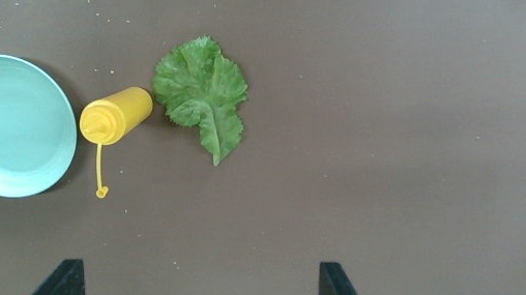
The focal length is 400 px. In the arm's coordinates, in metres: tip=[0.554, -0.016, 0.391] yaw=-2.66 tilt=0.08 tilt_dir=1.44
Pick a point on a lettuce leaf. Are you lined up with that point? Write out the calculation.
Lettuce leaf: pixel (200, 86)
Where the gripper would land: (233, 117)
Error right in the picture ~ -0.044 m
Error up in the picture ~ 0.042 m
Picture right, in the arm's axes = (cos(yaw), sin(yaw)) = (cos(-2.66), sin(-2.66)) = (-0.886, -0.463)
Picture up, in the arm's axes = (-sin(yaw), cos(yaw)) = (0.463, -0.886)
Move = error right * picture right + error up * picture up = -0.044 * (-0.886, -0.463) + 0.042 * (0.463, -0.886) = (0.058, -0.017) m
New position = tip + move = (0.554, -0.016) + (0.058, -0.017) = (0.612, -0.033) m
Distance to move = sqrt(0.058**2 + (-0.017)**2) = 0.060 m
Lined up (within 0.02 m)? 0.060 >= 0.02, so no
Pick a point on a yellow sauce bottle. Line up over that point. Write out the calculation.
Yellow sauce bottle: pixel (110, 117)
Where the gripper would land: (233, 117)
Error right in the picture ~ -0.120 m
Error up in the picture ~ 0.025 m
Picture right, in the arm's axes = (cos(yaw), sin(yaw)) = (cos(-2.66), sin(-2.66)) = (-0.886, -0.463)
Picture up, in the arm's axes = (-sin(yaw), cos(yaw)) = (0.463, -0.886)
Move = error right * picture right + error up * picture up = -0.120 * (-0.886, -0.463) + 0.025 * (0.463, -0.886) = (0.118, 0.033) m
New position = tip + move = (0.554, -0.016) + (0.118, 0.033) = (0.672, 0.017) m
Distance to move = sqrt(0.118**2 + 0.033**2) = 0.123 m
Lined up already (within 0.02 m)? 0.123 >= 0.02, so no
